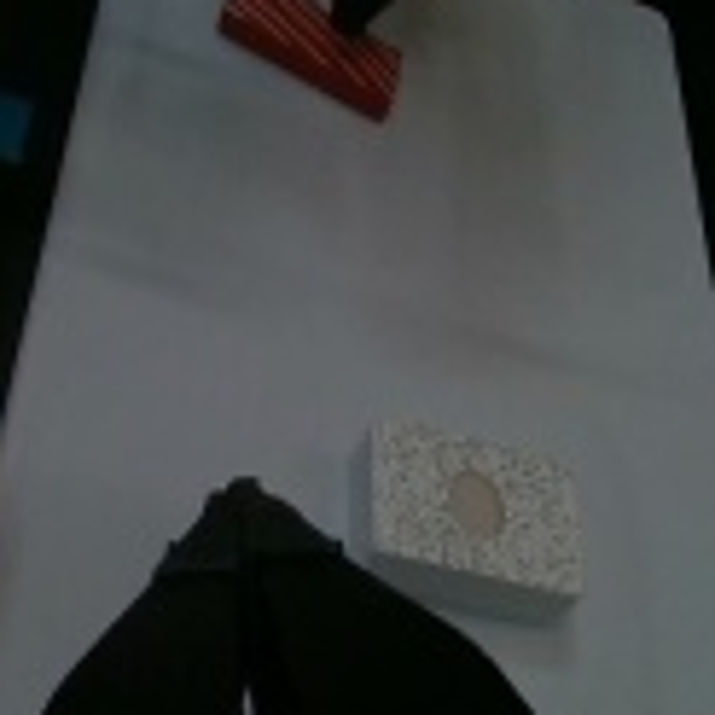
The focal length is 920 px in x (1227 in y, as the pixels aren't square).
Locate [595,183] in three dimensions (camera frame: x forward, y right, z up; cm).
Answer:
(39.6, 9.6, 5.4)

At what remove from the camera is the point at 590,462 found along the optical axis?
1.100 feet

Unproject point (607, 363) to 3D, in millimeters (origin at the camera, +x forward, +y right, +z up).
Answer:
(356, 91, -2)

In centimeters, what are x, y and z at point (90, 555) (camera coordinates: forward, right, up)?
(25.7, -7.8, -4.3)

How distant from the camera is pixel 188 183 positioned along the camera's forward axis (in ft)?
1.062

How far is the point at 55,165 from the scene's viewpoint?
1.019 feet

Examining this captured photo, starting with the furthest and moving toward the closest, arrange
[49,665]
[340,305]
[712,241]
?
[712,241], [340,305], [49,665]

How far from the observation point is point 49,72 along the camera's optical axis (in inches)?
12.85

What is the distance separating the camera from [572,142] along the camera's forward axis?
0.400 meters

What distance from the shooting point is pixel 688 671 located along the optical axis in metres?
0.314

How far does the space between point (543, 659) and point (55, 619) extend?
15.2cm

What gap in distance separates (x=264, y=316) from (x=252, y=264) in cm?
1.7

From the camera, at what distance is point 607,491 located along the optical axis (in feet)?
1.089

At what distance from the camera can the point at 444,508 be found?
0.278 m

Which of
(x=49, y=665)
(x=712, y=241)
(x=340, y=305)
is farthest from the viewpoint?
(x=712, y=241)

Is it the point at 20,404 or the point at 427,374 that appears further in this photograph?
the point at 427,374

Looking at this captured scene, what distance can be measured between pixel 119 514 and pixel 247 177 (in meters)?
0.113

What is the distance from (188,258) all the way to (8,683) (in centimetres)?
12.5

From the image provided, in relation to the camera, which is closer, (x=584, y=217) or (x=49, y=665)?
(x=49, y=665)

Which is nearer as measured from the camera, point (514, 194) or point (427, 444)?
point (427, 444)

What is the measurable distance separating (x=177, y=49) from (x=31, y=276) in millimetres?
97

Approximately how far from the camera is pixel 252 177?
335 millimetres
